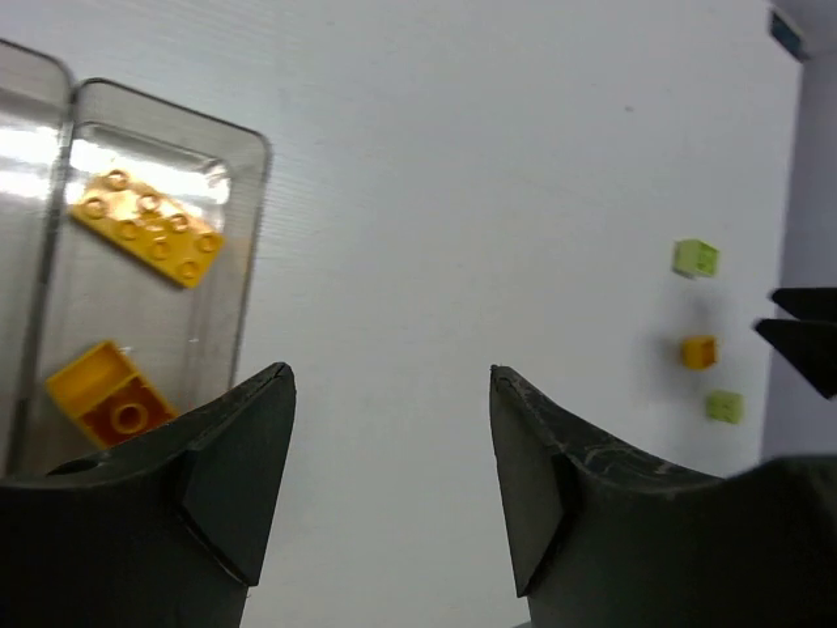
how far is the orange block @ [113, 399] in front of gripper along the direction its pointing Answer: 3.2 cm
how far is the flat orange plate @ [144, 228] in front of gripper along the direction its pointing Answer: 10.5 cm
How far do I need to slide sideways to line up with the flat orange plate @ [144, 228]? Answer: left by 12.1 cm
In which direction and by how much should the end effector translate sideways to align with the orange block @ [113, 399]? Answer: left by 12.6 cm
